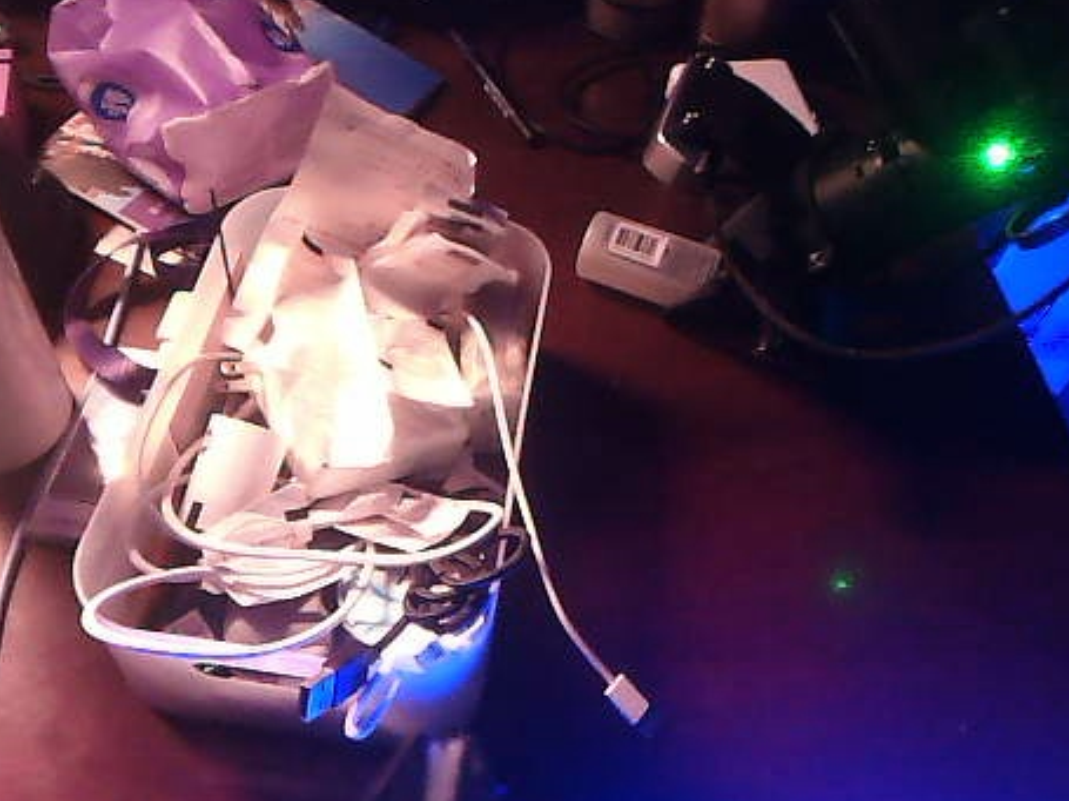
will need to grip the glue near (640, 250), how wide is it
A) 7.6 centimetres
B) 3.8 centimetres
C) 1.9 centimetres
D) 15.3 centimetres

B

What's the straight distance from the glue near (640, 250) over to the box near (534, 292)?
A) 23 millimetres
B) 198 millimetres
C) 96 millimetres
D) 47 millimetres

C

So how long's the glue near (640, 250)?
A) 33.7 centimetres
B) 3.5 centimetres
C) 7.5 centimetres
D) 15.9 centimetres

C

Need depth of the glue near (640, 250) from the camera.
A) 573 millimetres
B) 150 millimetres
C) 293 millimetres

A

